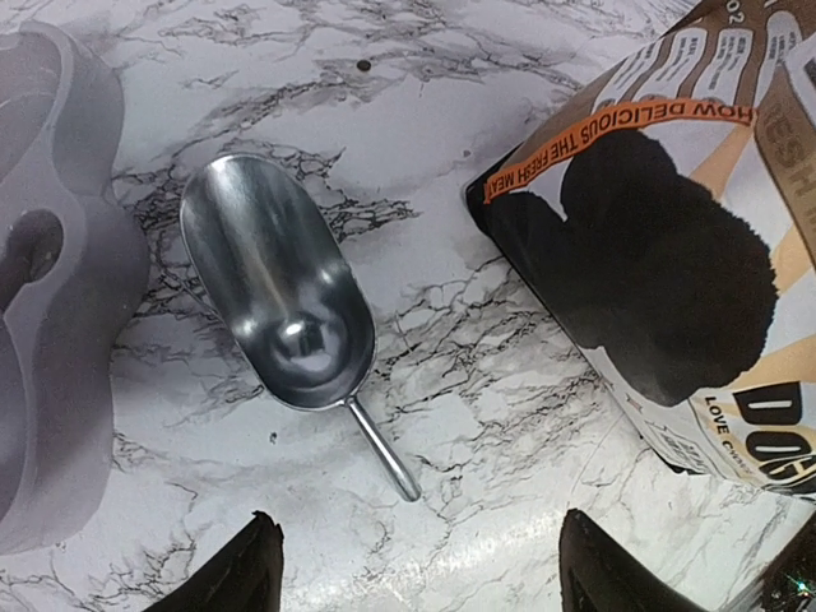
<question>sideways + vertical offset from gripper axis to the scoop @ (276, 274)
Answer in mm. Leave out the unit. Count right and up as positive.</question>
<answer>-58, 31</answer>
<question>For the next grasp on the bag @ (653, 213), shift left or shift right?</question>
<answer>right</answer>
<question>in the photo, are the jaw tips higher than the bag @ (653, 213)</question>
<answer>no</answer>
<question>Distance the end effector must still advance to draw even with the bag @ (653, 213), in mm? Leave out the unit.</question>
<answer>67</answer>
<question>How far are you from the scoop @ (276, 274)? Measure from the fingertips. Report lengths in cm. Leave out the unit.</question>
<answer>11.8</answer>
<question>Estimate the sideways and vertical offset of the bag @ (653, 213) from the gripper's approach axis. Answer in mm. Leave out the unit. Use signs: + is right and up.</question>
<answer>78, 65</answer>
